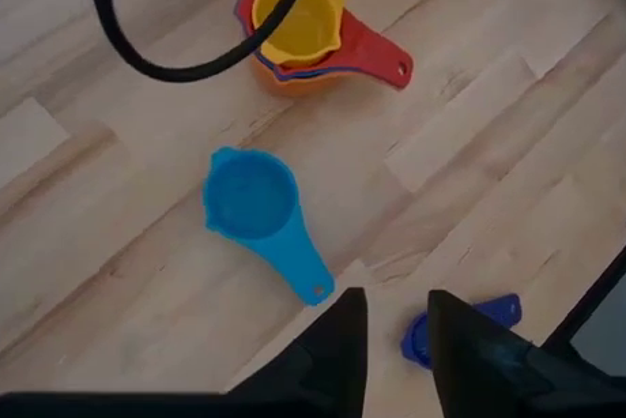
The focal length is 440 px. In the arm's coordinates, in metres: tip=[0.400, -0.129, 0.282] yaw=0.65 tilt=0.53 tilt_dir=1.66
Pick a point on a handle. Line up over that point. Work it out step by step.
Handle: pixel (289, 252)
Where the gripper would land: (278, 290)
Error right in the image ≈ 0.004 m
Error up in the image ≈ 0.031 m
Image right, in the arm's axes = (cos(yaw), sin(yaw)) = (cos(0.65), sin(0.65)) = (0.796, 0.605)
Image up, in the arm's axes = (-sin(yaw), cos(yaw)) = (-0.605, 0.796)
Move = error right × image right + error up × image up = 0.004 × (0.796, 0.605) + 0.031 × (-0.605, 0.796) = (-0.016, 0.027) m
Target = tip + move = (0.400, -0.129) + (-0.016, 0.027) = (0.384, -0.102) m
Length of the move = √((-0.016)² + 0.027²) = 0.031 m
Lined up before the move (within 0.02 m)? 0.031 ≥ 0.02, so no
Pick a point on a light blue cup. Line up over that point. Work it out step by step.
Light blue cup: pixel (249, 187)
Where the gripper would land: (278, 290)
Error right in the image ≈ -0.028 m
Error up in the image ≈ 0.084 m
Image right, in the arm's axes = (cos(yaw), sin(yaw)) = (cos(0.65), sin(0.65)) = (0.796, 0.605)
Image up, in the arm's axes = (-sin(yaw), cos(yaw)) = (-0.605, 0.796)
Move = error right × image right + error up × image up = -0.028 × (0.796, 0.605) + 0.084 × (-0.605, 0.796) = (-0.073, 0.050) m
Target = tip + move = (0.400, -0.129) + (-0.073, 0.050) = (0.327, -0.079) m
Length of the move = √((-0.073)² + 0.050²) = 0.088 m
Lined up before the move (within 0.02 m)? 0.088 ≥ 0.02, so no
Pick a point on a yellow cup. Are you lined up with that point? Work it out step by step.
Yellow cup: pixel (304, 37)
Where the gripper would land: (278, 290)
Error right in the image ≈ 0.010 m
Error up in the image ≈ 0.196 m
Image right, in the arm's axes = (cos(yaw), sin(yaw)) = (cos(0.65), sin(0.65)) = (0.796, 0.605)
Image up, in the arm's axes = (-sin(yaw), cos(yaw)) = (-0.605, 0.796)
Move = error right × image right + error up × image up = 0.010 × (0.796, 0.605) + 0.196 × (-0.605, 0.796) = (-0.111, 0.162) m
Target = tip + move = (0.400, -0.129) + (-0.111, 0.162) = (0.289, 0.033) m
Length of the move = √((-0.111)² + 0.162²) = 0.196 m
Lined up (within 0.02 m)? 0.196 ≥ 0.02, so no
